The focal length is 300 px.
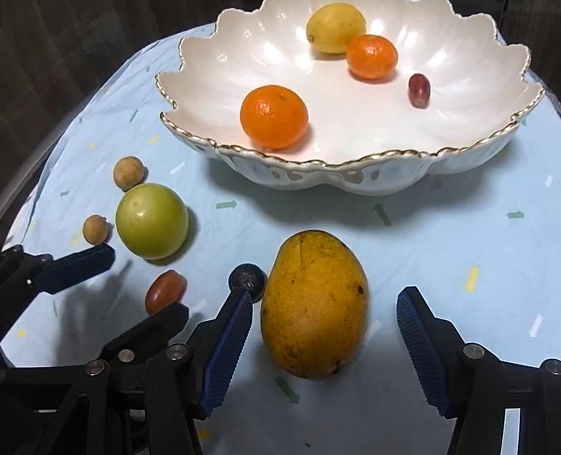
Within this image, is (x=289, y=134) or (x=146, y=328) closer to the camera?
(x=146, y=328)

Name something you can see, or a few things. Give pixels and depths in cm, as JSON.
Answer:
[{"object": "dark blueberry", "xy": [248, 278], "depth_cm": 15.6}, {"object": "mango", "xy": [314, 305], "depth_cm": 11.8}]

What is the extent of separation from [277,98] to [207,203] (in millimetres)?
84

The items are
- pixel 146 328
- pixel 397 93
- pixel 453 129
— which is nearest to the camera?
pixel 146 328

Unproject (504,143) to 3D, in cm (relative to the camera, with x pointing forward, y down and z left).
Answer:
(10.9, -4.0, -10.5)

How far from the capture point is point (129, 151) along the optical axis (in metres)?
0.251

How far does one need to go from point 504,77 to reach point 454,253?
143mm

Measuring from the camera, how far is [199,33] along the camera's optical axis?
37.1 cm

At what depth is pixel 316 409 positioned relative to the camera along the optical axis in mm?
123

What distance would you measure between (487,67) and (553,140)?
8.5cm

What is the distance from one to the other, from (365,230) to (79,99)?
60.9cm

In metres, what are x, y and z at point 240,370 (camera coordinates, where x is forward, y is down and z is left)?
(0.140, 0.073, 0.022)

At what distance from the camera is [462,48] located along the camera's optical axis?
19.4 centimetres

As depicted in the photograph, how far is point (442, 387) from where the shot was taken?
6.3 cm

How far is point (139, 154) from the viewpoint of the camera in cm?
24.5

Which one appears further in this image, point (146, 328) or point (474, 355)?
point (146, 328)

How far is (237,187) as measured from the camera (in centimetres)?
20.4

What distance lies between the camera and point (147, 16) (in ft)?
1.545
